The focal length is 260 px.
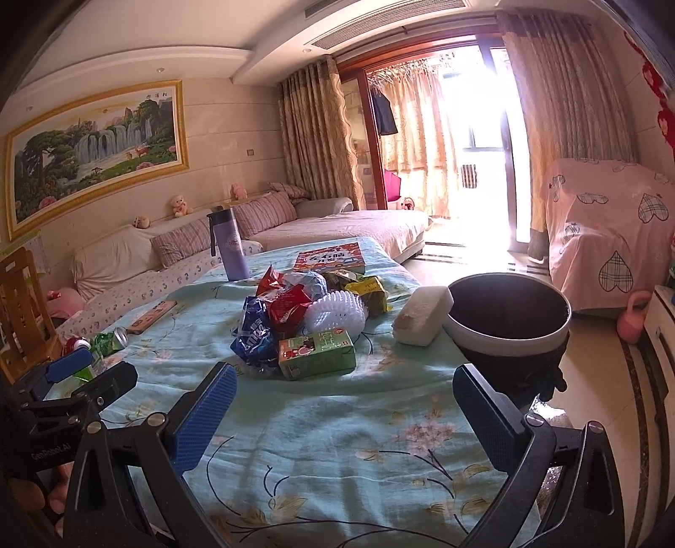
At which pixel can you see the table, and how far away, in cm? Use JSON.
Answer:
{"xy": [338, 443], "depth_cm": 19.7}

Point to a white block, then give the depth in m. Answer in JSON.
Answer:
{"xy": [422, 316], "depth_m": 0.290}

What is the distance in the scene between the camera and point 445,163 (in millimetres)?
3112

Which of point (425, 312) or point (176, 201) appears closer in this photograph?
point (425, 312)

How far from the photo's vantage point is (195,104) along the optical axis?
190.4 centimetres

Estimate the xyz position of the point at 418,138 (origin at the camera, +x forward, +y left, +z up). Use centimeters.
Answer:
(319.3, -109.0, 218.9)

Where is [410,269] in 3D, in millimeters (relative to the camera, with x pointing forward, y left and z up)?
(1904, -505, 147)

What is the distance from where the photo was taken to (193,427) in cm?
6.8

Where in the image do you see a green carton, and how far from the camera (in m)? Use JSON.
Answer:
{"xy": [317, 358], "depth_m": 0.282}

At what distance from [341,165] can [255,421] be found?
2.686 metres

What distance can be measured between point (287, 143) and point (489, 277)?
3.115 metres

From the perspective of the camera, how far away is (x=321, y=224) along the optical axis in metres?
2.015

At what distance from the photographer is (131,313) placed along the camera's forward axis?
56.4 centimetres

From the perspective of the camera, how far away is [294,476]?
0.547ft

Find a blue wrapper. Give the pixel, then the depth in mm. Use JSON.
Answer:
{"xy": [253, 337], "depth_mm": 293}

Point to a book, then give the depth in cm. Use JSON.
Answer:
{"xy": [329, 257], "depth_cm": 61.3}

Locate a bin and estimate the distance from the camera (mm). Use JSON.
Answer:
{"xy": [508, 325], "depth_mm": 391}

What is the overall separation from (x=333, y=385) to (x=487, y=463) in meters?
0.171

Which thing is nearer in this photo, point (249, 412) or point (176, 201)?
point (249, 412)

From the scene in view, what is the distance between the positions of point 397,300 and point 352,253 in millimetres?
249

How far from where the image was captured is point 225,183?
8.083ft

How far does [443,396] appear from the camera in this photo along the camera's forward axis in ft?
0.708

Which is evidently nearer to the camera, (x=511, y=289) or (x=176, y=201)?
(x=511, y=289)
